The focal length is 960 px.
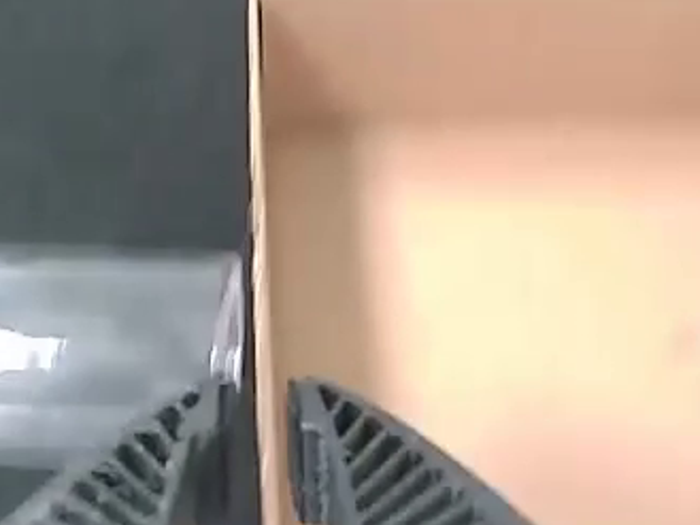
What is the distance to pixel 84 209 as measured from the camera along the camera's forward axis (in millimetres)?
249

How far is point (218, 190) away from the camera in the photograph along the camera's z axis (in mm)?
252

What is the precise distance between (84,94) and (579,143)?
141 mm

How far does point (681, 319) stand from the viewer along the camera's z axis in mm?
245

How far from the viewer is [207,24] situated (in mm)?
282

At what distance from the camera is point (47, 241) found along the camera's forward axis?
0.244 meters

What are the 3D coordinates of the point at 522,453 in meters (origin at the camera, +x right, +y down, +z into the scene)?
(0.040, 0.045, 0.227)

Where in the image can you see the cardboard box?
[573,3]

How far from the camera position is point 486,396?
0.771 feet

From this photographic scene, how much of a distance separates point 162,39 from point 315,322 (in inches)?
3.89

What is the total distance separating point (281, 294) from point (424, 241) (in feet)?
0.135

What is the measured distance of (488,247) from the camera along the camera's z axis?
257 millimetres

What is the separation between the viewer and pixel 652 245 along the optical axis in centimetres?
25.6

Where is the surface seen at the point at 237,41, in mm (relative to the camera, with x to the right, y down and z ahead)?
(-33, -65, 280)

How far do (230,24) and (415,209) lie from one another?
80 millimetres
